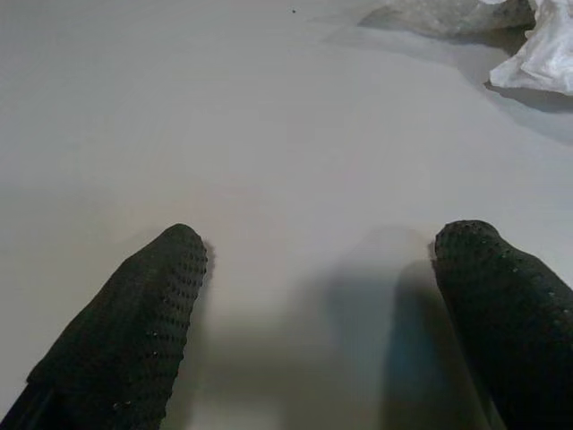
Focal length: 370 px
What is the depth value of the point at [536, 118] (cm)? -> 14.1
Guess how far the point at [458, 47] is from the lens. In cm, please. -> 17.7
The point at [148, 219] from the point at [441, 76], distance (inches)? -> 5.4
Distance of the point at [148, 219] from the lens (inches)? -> 4.5
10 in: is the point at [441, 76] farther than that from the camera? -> No.
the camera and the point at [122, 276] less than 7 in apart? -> Yes.
